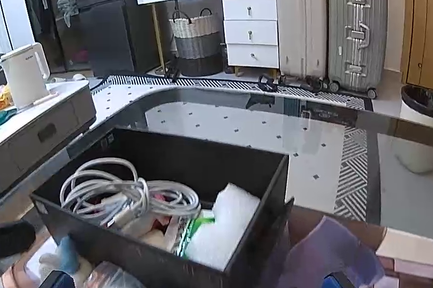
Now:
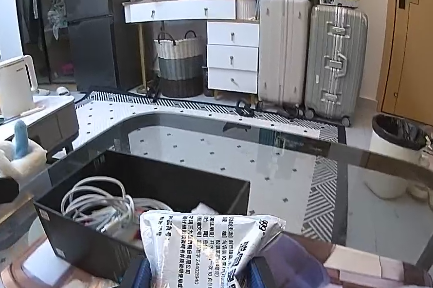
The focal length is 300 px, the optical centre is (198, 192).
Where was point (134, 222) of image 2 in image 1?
[150, 210]
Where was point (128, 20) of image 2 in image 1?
[140, 1]
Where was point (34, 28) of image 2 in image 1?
[45, 18]
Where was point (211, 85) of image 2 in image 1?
[231, 62]
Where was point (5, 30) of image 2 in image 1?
[15, 24]
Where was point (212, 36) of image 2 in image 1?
[228, 12]
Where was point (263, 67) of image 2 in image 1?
[283, 40]
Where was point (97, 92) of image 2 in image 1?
[115, 76]
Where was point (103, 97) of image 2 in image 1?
[121, 81]
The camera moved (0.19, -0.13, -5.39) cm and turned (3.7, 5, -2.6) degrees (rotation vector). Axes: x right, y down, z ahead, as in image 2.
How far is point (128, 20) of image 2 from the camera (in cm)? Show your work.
Match in image 1: (140, 1)
Lens distortion: too large to triangulate
Estimated depth ≈ 190.6 cm
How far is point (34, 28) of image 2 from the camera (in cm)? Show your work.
Match in image 1: (45, 18)
Lens distortion: too large to triangulate
Estimated depth ≈ 231.0 cm
